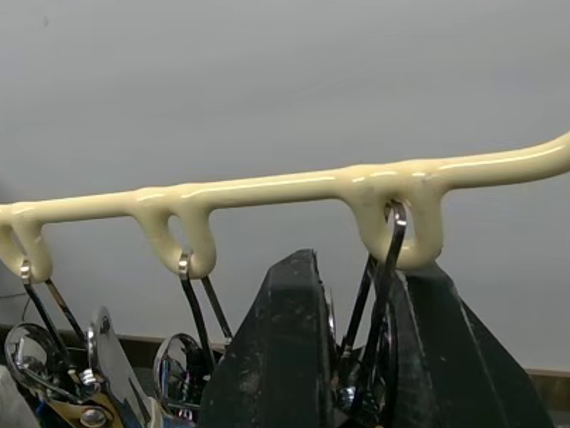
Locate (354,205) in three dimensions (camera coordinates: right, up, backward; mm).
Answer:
(11, 1, -89)

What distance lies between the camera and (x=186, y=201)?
0.109 m

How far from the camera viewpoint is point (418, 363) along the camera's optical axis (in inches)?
2.75

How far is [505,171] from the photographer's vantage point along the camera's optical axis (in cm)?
8.0

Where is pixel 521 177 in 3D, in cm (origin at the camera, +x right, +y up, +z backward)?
(3.5, 0.5, -8.1)

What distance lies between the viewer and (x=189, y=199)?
0.109 m

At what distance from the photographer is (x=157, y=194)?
116mm

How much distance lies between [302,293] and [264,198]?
0.088 ft

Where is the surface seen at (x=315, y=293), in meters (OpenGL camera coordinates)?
(0.004, -0.011, -0.079)

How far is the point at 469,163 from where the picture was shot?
0.277 feet

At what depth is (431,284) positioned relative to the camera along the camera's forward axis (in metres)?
0.083

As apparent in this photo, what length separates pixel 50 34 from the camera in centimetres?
76.3

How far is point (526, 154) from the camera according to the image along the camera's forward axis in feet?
0.253

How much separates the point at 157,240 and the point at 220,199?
0.77 inches

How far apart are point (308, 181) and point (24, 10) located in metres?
0.799
